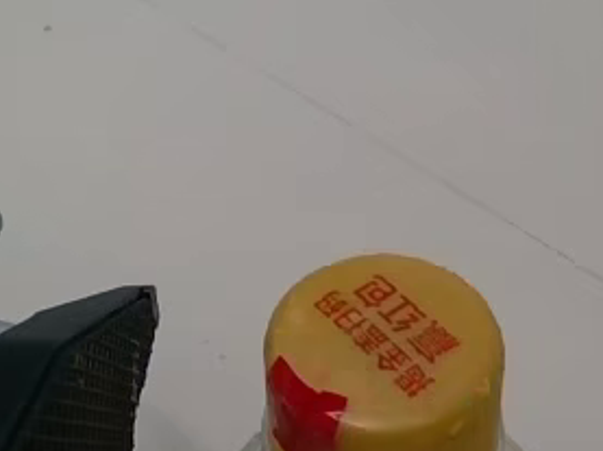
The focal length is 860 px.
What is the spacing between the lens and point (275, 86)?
1.413 feet

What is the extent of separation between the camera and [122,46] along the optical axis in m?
0.473

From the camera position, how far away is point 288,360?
0.101m

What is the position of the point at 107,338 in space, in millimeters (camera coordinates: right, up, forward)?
(-19, -11, 88)

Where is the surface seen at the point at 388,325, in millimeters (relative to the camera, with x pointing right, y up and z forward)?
(11, -12, 103)

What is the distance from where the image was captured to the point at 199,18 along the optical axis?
49.0cm

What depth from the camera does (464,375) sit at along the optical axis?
98 mm

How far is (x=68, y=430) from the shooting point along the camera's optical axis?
0.253 feet

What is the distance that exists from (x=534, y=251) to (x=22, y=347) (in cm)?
27.6

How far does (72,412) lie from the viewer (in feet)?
0.258

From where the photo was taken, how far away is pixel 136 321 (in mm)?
96

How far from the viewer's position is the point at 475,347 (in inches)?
3.94

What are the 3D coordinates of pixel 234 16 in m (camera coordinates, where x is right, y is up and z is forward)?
(-0.038, 0.118, 0.489)
